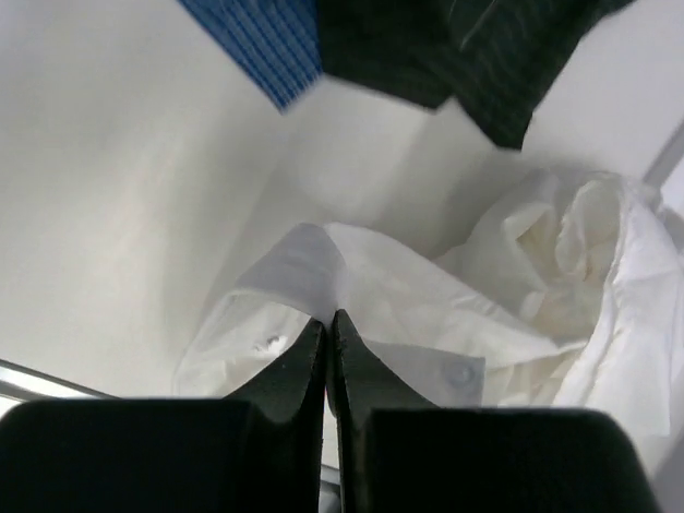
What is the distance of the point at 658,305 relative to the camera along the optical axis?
26.5 cm

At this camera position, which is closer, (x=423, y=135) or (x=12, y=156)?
(x=12, y=156)

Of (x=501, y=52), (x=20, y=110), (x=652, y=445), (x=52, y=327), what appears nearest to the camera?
(x=20, y=110)

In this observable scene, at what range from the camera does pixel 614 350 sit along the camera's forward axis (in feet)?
0.855

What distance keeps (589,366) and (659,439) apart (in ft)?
1.089

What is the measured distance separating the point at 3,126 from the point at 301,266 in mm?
196

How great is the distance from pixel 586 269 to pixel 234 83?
0.802 ft

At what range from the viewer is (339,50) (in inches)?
10.15

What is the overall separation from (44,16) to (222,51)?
9.1 cm

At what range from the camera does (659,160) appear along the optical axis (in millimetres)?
365

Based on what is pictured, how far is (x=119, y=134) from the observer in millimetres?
247

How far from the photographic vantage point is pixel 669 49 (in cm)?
34.1

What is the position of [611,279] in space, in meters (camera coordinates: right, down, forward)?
(0.161, 0.014, 0.253)

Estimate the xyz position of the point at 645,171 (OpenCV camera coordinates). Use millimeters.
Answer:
(261, -73, 365)

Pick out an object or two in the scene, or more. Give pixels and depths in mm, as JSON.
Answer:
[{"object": "shirt", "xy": [559, 267], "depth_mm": 273}]

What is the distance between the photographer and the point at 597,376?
10.26 inches

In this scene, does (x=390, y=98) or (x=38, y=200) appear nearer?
(x=38, y=200)

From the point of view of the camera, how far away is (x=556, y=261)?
274mm
